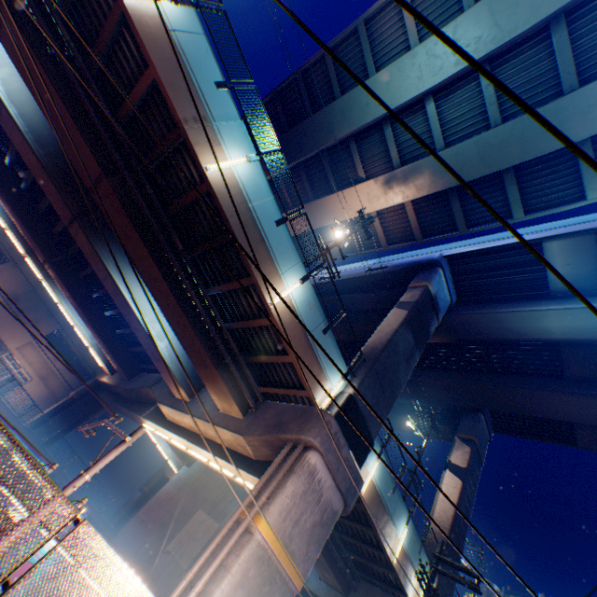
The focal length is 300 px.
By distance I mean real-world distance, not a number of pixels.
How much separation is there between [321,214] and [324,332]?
45.7ft

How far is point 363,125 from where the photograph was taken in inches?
754

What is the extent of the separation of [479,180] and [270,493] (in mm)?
19920

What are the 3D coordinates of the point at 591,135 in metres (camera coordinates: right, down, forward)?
(13.35, -7.41, 13.59)

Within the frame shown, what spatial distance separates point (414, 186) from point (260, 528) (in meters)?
19.3

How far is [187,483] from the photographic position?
26438 mm

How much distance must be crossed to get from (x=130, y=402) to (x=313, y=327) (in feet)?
67.8

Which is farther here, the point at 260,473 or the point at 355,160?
the point at 355,160

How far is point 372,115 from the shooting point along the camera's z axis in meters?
18.5

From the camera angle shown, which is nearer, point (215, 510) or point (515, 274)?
point (515, 274)

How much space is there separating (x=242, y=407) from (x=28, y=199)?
22597 millimetres

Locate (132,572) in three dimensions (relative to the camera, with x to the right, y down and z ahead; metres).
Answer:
(-2.89, 4.78, 5.21)

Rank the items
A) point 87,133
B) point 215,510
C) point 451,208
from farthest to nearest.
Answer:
point 215,510 > point 451,208 > point 87,133

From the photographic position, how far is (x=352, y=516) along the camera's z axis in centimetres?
1590

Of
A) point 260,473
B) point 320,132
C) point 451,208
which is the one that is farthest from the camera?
point 320,132

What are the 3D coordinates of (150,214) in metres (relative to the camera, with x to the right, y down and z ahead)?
(-5.63, -3.22, 11.38)

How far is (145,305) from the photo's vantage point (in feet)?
53.6

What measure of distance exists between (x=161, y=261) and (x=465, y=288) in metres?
21.5

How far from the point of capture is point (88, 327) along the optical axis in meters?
25.4

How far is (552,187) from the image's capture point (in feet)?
54.2

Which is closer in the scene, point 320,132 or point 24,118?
point 24,118

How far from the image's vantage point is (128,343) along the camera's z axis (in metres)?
25.6

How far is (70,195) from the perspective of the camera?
14414 millimetres
